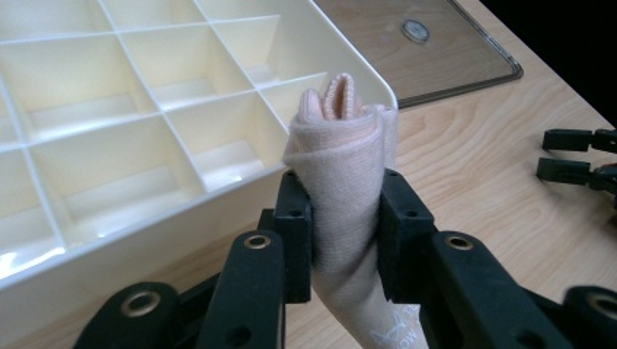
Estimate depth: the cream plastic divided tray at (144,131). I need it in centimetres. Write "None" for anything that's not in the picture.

~16.2 cm

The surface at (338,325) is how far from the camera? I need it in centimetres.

~18.4 cm

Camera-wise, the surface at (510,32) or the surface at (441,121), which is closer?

the surface at (441,121)

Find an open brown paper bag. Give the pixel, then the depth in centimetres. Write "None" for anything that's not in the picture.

None

